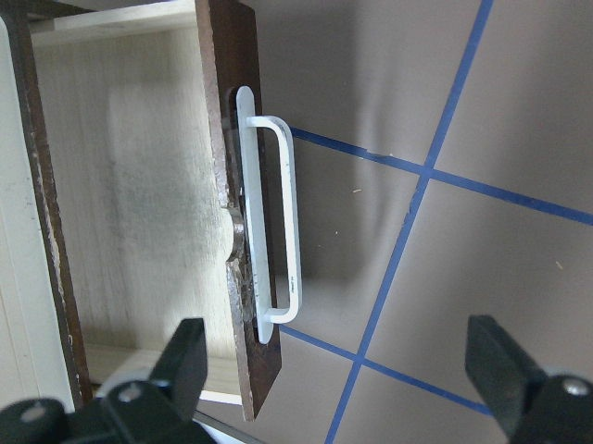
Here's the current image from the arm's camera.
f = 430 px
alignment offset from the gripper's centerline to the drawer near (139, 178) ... left 17 cm, up 3 cm
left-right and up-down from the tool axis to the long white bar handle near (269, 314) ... left 4 cm, down 8 cm
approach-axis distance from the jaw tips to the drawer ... 24 cm
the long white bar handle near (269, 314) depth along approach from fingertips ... 18 cm
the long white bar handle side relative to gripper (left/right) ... left
